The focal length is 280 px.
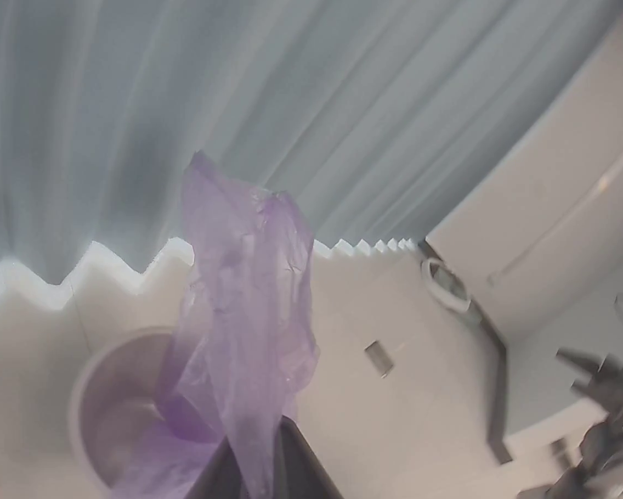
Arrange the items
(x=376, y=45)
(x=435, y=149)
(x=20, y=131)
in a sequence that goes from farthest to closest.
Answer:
1. (x=435, y=149)
2. (x=376, y=45)
3. (x=20, y=131)

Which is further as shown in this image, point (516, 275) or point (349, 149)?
point (516, 275)

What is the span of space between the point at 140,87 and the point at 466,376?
168.8cm

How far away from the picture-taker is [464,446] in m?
0.92

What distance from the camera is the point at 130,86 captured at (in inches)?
13.93

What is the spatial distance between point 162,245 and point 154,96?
1.190ft

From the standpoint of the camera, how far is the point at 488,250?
78.14 inches

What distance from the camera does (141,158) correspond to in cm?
43.4

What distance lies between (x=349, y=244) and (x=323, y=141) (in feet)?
2.52

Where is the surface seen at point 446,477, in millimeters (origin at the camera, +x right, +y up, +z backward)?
(486, -734, -748)

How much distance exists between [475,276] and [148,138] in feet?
7.41

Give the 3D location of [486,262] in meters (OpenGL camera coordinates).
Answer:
(1.305, -0.073, -1.997)

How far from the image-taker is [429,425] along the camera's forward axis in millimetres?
888

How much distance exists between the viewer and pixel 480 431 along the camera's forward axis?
1.06m

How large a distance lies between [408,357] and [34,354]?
120.6 centimetres

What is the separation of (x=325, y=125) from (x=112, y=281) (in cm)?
63.6

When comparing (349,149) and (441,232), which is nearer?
(349,149)

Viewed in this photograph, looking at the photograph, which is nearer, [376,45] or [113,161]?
[113,161]

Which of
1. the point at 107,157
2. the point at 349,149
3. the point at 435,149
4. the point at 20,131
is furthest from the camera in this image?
the point at 435,149

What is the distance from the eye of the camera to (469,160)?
54.94 inches

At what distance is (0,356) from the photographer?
28.9cm

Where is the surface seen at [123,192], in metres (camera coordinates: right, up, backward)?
(-0.360, 0.118, -0.473)

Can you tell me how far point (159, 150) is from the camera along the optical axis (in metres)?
0.42
